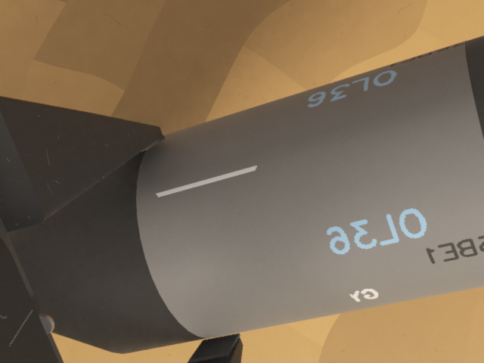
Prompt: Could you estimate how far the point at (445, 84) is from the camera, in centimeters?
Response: I'd estimate 21.4 cm.

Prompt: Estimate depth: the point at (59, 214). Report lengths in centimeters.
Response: The camera is 26.2 cm from the point at (59, 214).

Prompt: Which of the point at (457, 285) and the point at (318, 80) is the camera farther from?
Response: My answer is the point at (318, 80).

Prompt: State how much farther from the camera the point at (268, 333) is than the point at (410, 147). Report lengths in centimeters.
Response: 14.6 cm behind.

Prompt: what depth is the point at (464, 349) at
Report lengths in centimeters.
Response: Around 35.7 cm.

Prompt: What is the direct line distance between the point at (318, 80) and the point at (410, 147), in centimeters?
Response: About 16.1 cm apart.

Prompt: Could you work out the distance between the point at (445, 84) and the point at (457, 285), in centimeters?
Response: It comes to 6.1 cm.

